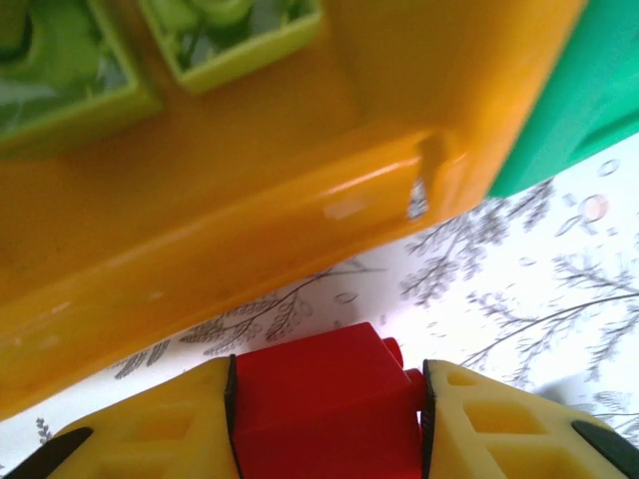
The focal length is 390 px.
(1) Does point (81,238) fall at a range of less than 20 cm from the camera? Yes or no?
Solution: yes
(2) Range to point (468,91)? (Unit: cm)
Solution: 6.1 cm
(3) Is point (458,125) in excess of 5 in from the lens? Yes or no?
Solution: no
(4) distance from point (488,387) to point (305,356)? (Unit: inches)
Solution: 1.7 in
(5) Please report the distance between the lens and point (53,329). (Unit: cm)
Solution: 6.5 cm
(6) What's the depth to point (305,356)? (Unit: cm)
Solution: 9.8 cm
